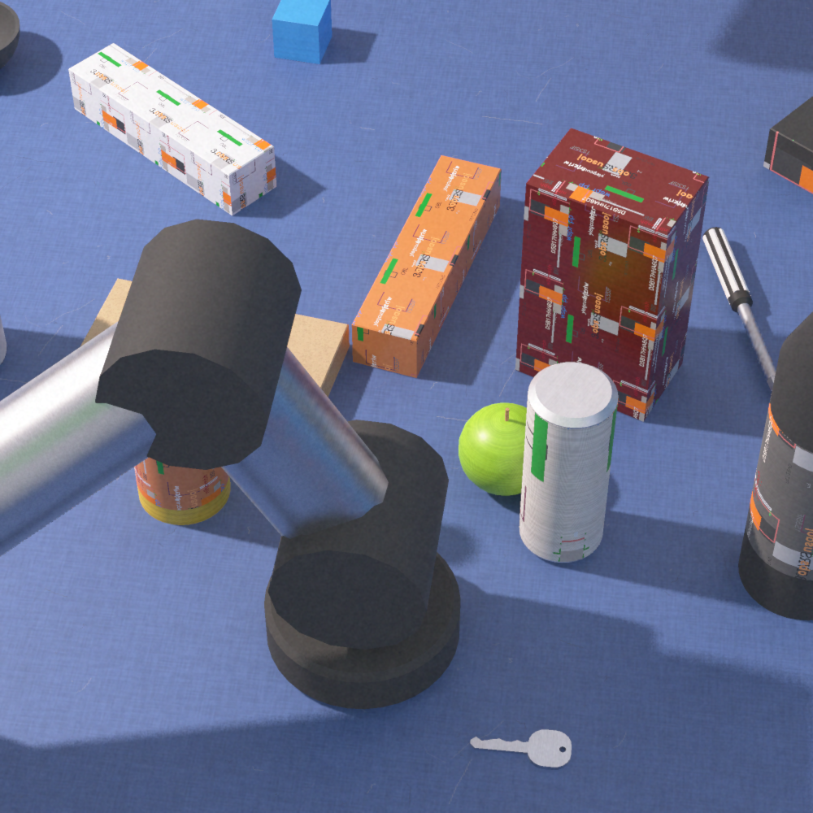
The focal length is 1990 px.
<question>What distance separates the surface at (789,475) from the screwdriver at (738,295) (centimeters)? Round it.</question>
<answer>28 centimeters</answer>
<question>the camera and the box at (609,266) less than 60 centimeters apart?</question>
<answer>no</answer>
<question>Work out how far the key at (536,748) is from the camera's viewpoint. (in centimeters) Round it.</question>
<answer>115 centimeters</answer>
<question>From where this photo was taken, how far away is the surface at (307,606) (centimeters)? Round it.</question>
<answer>112 centimeters</answer>
<question>I need the actual distance from the key at (536,748) to the can at (567,461), not the on-screen one. (in centimeters) Round it.</question>
<answer>17 centimeters</answer>
<question>Along the viewing direction, how far away is the can at (567,461) (centimeters)? Round it.</question>
<answer>118 centimeters</answer>
<question>In this picture, how far from the camera is the screwdriver at (738,295) (centimeters)? Round it.</question>
<answer>139 centimeters</answer>
<question>For this image, determine the depth of the surface at (757,513). (in centimeters) Round it.</question>
<answer>119 centimeters</answer>
